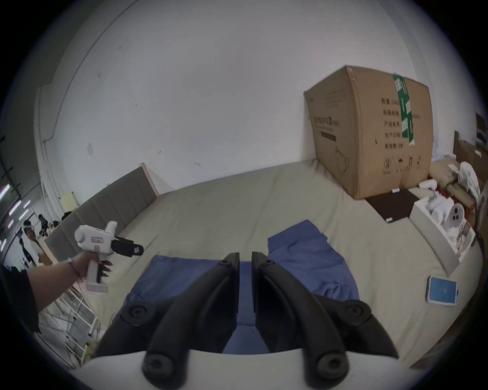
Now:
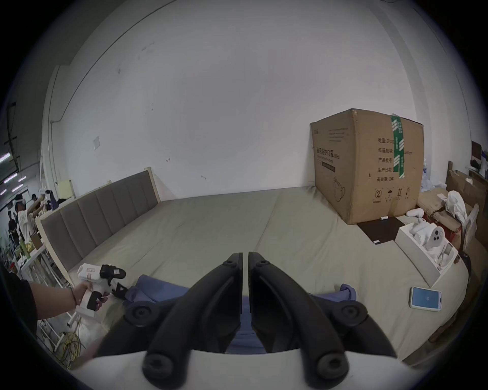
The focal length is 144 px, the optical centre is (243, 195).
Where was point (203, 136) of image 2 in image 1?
[190, 121]
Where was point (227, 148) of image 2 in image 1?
[217, 129]
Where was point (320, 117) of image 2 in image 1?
[313, 83]
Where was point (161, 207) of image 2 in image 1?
[159, 201]
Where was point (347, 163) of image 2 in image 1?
[348, 130]
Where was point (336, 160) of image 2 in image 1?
[335, 128]
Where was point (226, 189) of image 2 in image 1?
[222, 173]
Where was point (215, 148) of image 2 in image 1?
[204, 132]
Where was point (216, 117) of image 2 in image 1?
[201, 100]
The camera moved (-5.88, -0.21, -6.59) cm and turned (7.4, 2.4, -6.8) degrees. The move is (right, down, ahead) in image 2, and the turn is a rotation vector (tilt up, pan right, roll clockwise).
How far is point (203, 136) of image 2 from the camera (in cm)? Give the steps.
Match in image 1: (190, 121)
Lens distortion: too large to triangulate
Depth ≈ 109.5 cm
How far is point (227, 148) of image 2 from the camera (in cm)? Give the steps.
Match in image 1: (217, 129)
Lens distortion: small
With the camera's turn undone = (217, 129) rotated by (-7.4, -2.4, 6.8) degrees = (219, 147)
Disparity in x = 219 - 227 = -8 px, too small to triangulate
Depth ≈ 110.6 cm
